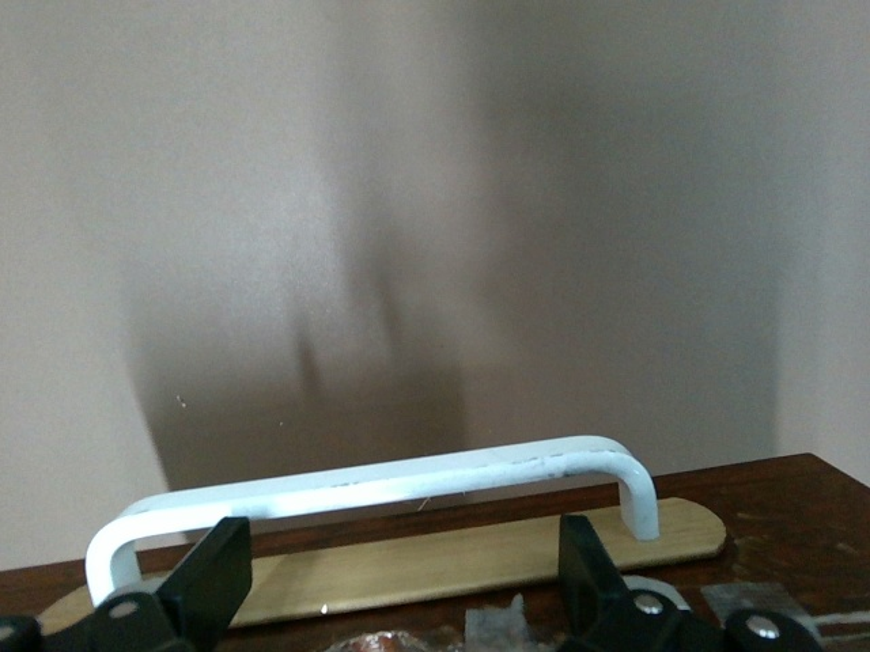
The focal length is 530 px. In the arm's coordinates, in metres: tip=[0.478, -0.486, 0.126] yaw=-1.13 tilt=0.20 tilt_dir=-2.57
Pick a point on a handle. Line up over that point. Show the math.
Handle: at (382, 480)
Where the gripper would land: (413, 376)
Offset right in the picture ≈ -0.006 m
Offset up in the picture ≈ 0.023 m (measured parallel to the ground, though from here the point appears below the landing spot)
Picture right, in the arm's axes = (cos(yaw), sin(yaw)) = (cos(-1.13), sin(-1.13)) = (0.427, -0.904)
Picture up, in the arm's axes = (-sin(yaw), cos(yaw)) = (0.904, 0.427)
Move = offset right × picture right + offset up × picture up = -0.006 × (0.427, -0.904) + 0.023 × (0.904, 0.427) = (0.018, 0.015) m
Goal = tip + move = (0.478, -0.486) + (0.018, 0.015) = (0.496, -0.471) m
Length of the move = √(0.018² + 0.015²) = 0.023 m
Already lined up (within 0.02 m)? 0.023 ≥ 0.02, so no
